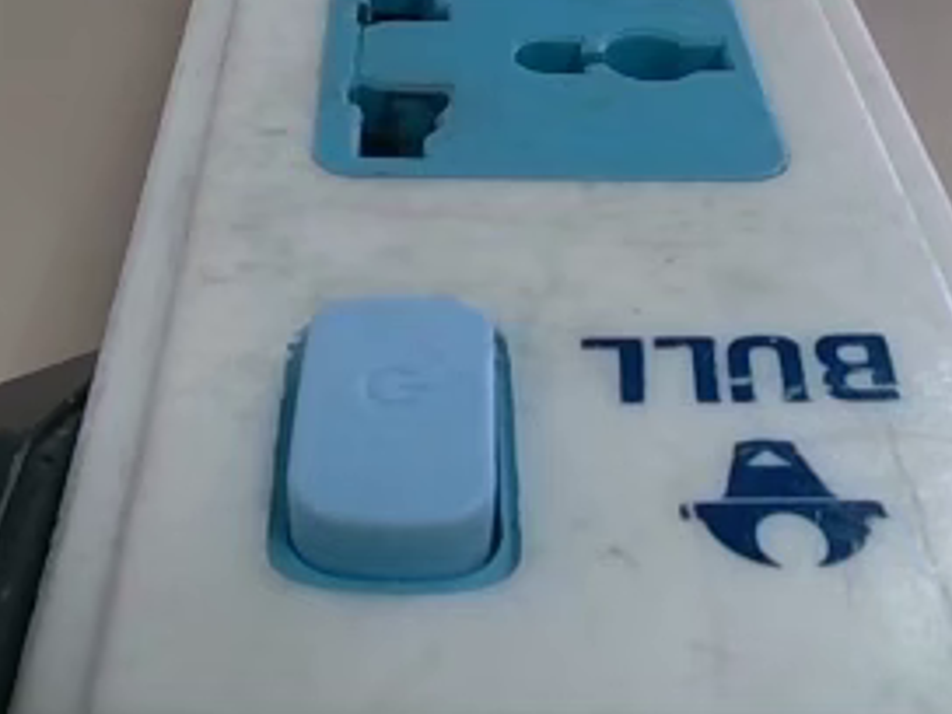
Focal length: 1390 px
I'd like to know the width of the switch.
11mm

